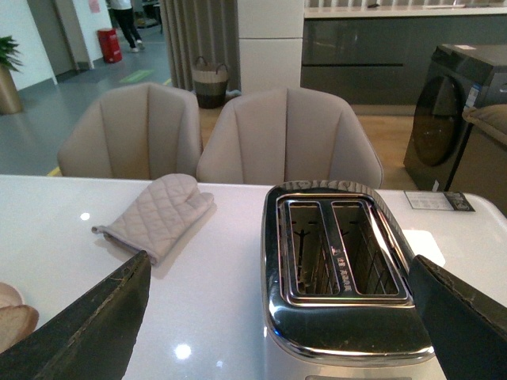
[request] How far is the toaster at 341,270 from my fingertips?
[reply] 21.9 cm
